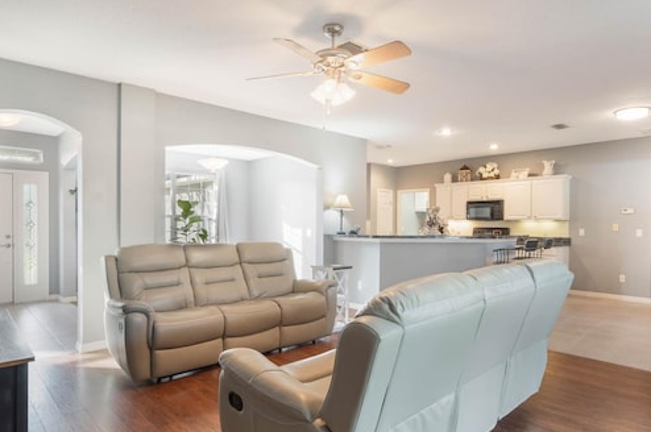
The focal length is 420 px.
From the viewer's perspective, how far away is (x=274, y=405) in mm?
1665

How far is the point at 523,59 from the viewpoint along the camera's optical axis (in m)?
3.57

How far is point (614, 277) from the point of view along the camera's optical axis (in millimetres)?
6969

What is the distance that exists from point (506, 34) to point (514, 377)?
241 cm

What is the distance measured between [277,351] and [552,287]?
2.66m

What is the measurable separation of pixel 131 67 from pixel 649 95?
17.3 feet

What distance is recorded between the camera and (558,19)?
2.87m

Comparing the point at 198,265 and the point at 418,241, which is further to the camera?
the point at 418,241

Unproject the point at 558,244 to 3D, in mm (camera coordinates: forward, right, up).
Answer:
(7212, 4050, -501)

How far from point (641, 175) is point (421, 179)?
13.8 feet

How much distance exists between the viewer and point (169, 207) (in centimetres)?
789

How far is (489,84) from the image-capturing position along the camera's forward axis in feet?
13.8

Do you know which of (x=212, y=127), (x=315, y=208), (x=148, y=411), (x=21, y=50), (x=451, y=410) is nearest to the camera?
(x=451, y=410)

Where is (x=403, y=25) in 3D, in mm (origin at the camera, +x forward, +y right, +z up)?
(3007, 556, 1343)

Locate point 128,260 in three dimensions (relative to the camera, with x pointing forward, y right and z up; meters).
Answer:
(3.79, -1.77, -0.40)

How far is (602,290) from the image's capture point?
711 centimetres

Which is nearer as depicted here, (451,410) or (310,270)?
(451,410)

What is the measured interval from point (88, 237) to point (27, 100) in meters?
1.36

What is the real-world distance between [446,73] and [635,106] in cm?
266

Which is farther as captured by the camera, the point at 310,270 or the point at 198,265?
the point at 310,270

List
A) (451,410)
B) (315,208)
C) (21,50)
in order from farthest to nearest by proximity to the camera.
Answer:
(315,208), (21,50), (451,410)

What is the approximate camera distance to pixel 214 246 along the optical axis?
4405 millimetres

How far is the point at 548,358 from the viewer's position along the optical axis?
12.9 ft
